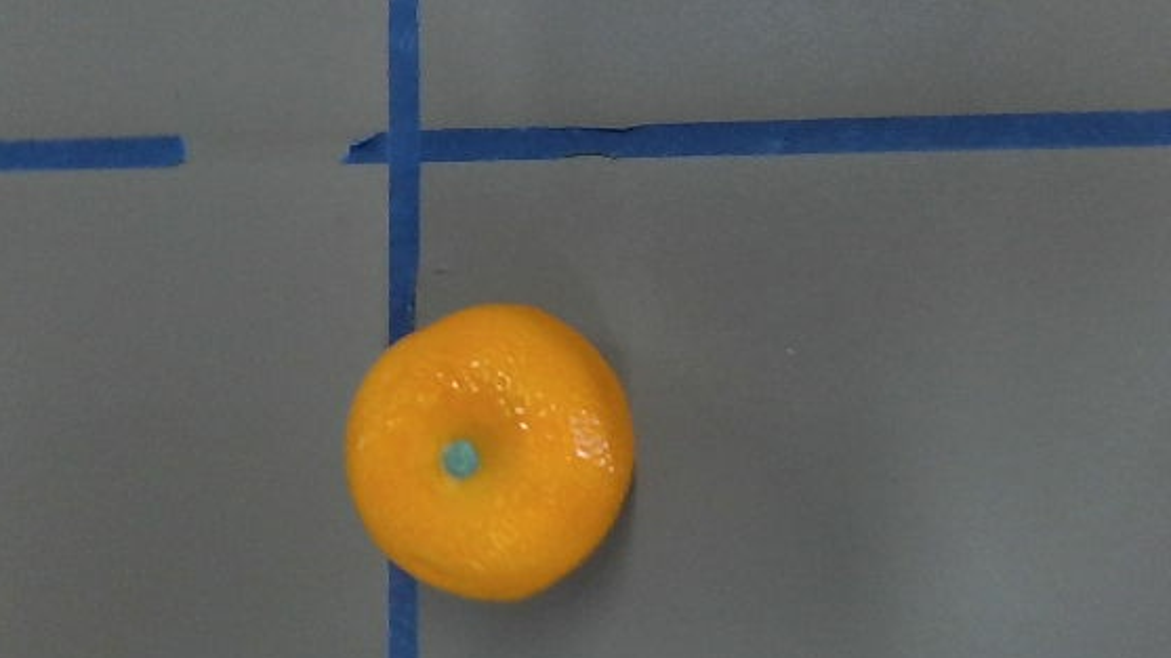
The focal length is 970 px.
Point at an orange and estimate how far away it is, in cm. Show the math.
Position in the image: (490, 429)
Endpoints: (362, 519), (621, 389)
Span in pixels = √((621 − 362)² + (519 − 389)²) = 290 px
Actual span ≈ 7.4 cm
Depth = focal length × actual span ÷ span in pixels = 970 × 7.4 ÷ 290 = 24.8 cm
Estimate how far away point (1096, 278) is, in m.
0.269
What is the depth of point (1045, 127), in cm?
27.0
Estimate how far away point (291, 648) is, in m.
0.298
